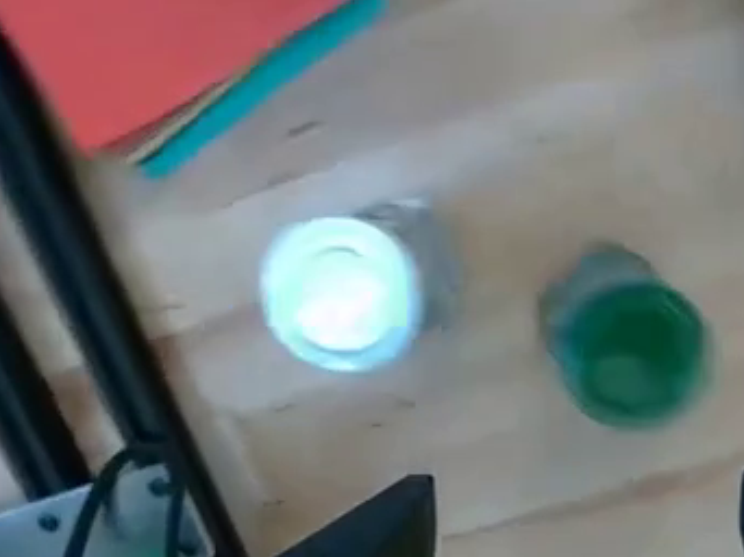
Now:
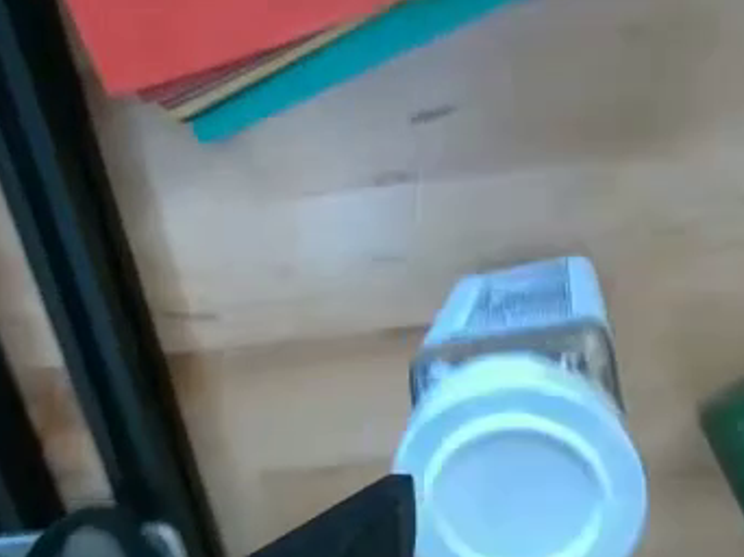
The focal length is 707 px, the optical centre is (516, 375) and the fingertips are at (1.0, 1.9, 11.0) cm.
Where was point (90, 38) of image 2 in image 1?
[62, 114]
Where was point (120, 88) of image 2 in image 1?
[89, 145]
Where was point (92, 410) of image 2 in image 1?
[108, 393]
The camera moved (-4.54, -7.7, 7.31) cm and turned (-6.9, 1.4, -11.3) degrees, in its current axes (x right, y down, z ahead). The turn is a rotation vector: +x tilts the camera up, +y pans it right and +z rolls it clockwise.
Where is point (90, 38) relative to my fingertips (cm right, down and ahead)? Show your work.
Match in image 1: (62, 114)
Lens distortion: small
With the camera's turn undone = (62, 114) rotated by (6.9, -1.4, 11.3) degrees = (81, -87)
Disparity in y = -87 - 38 = -125 px
Pixels from centre = -87 - 375 = -462 px
Depth = (focal length · move down - pixels from centre · move ahead) / disparity = (707 · (-7.7) - (-462) · 7.31) / (-125) = (-5443.9 - (-3377.22)) / (-125) = -2066.68 / (-125) = 16.5 cm
Right of the camera ≈ -10.1 cm
Down from the camera ≈ -8.0 cm
From the fingertips = (right, down, depth) - fingertips = (-10.1, -8.0, 16.5) - (1.0, 1.9, 11.0) = (-11.1, -9.9, 5.5) cm
Between the fingers? no
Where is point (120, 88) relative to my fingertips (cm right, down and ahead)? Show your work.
Match in image 1: (89, 145)
Lens distortion: small
With the camera's turn undone = (89, 145) rotated by (6.9, -1.4, 11.3) degrees = (106, -46)
Disparity in y = -46 - 88 = -134 px
Pixels from centre = -46 - 375 = -421 px
Depth = (focal length · move down - pixels from centre · move ahead) / disparity = (707 · (-7.7) - (-421) · 7.31) / (-134) = (-5443.9 - (-3077.51)) / (-134) = -2366.39 / (-134) = 17.7 cm
Right of the camera ≈ -10.1 cm
Down from the camera ≈ -7.3 cm
From the fingertips = (right, down, depth) - fingertips = (-10.1, -7.3, 17.7) - (1.0, 1.9, 11.0) = (-11.1, -9.2, 6.7) cm
Between the fingers? no
